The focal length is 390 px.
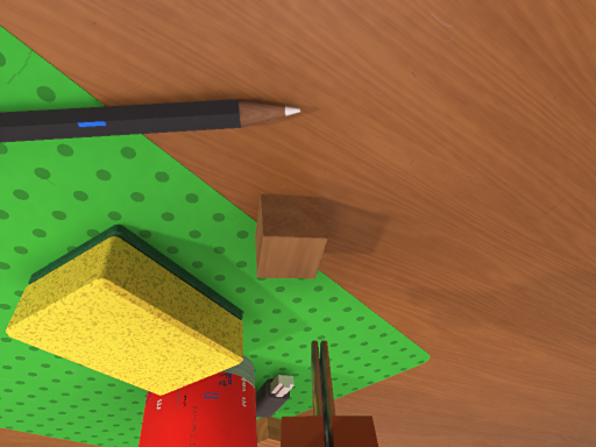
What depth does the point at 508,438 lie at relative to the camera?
471mm

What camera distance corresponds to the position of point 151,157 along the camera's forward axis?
142 mm

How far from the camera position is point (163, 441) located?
205 millimetres

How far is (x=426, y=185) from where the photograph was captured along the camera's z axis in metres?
0.17

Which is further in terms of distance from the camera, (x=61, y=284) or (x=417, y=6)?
(x=61, y=284)

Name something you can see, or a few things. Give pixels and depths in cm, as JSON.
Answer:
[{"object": "sponge", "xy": [129, 314], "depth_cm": 15.5}, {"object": "pencil", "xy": [135, 119], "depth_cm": 12.1}, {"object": "block", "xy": [289, 236], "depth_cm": 14.4}, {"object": "plug", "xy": [272, 395], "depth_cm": 27.3}]

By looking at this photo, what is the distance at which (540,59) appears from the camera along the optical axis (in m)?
0.13

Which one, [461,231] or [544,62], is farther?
[461,231]

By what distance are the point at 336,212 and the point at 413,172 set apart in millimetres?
36

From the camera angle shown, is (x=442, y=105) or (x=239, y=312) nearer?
(x=442, y=105)

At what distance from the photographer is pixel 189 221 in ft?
0.55

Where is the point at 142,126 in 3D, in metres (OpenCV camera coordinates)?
(-0.049, -0.031, 0.123)

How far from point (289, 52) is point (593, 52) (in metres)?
0.10

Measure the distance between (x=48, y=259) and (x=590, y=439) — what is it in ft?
2.20

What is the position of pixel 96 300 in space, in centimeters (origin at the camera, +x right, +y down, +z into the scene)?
(-7.6, 2.9, 14.7)

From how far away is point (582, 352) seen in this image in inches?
12.30

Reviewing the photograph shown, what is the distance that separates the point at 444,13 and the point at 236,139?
0.08 m

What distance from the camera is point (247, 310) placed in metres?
0.22
